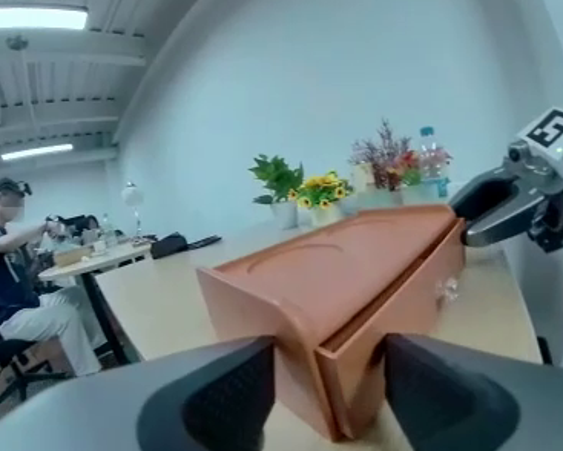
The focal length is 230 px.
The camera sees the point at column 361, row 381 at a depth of nine centimetres.
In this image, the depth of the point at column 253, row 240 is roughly seventy-eight centimetres.
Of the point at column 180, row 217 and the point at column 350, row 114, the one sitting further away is the point at column 180, row 217.
